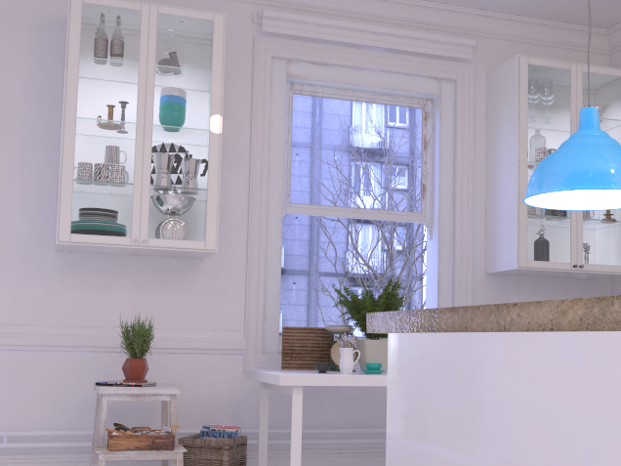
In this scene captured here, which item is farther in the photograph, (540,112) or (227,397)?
(540,112)

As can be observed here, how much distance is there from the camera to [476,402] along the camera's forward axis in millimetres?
1415

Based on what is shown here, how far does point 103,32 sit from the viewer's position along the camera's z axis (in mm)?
4562

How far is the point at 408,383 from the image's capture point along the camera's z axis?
1689 millimetres

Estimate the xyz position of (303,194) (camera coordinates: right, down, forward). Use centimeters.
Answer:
(-4, -23, 535)

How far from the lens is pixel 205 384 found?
4.90 m

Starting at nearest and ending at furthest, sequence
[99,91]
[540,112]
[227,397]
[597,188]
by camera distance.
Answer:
[597,188], [99,91], [227,397], [540,112]

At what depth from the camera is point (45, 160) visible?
15.7 feet

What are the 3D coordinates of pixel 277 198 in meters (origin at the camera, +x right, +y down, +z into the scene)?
(-0.19, -0.20, 5.19)

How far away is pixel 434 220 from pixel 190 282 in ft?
5.35

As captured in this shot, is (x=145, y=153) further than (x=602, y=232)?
No

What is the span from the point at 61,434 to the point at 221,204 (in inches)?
60.6

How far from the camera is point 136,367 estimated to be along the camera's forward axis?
14.1ft

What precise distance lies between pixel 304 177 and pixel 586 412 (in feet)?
14.1

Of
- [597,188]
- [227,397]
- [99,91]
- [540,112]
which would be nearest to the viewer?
[597,188]

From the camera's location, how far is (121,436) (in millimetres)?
3980

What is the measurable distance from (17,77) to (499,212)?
2.93m

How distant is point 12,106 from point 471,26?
113 inches

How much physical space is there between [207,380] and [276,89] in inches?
70.1

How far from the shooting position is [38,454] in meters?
4.60

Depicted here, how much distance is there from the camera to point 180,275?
16.2ft

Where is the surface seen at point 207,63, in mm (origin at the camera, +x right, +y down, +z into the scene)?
(-553, -912, 4705)

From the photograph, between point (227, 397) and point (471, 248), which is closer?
point (227, 397)
